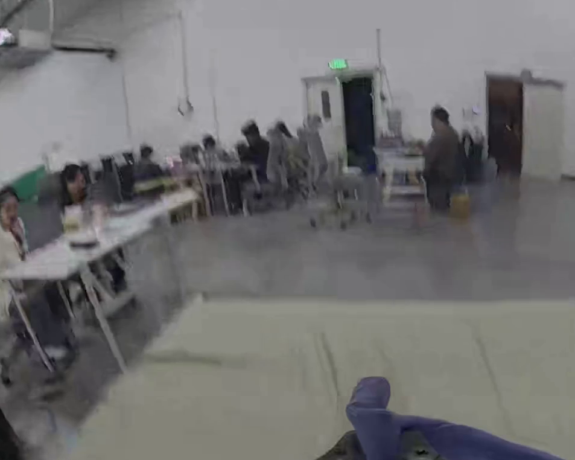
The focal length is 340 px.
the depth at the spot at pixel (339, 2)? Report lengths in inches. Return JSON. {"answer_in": 229.8}
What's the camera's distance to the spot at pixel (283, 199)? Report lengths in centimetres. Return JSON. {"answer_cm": 498.7}
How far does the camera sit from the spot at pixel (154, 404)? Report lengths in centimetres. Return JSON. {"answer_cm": 81.2}
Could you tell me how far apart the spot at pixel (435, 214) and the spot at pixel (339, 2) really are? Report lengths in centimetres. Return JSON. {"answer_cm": 480.8}
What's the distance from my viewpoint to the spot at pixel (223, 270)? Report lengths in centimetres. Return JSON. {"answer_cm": 313.8}
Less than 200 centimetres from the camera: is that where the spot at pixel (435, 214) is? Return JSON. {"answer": false}
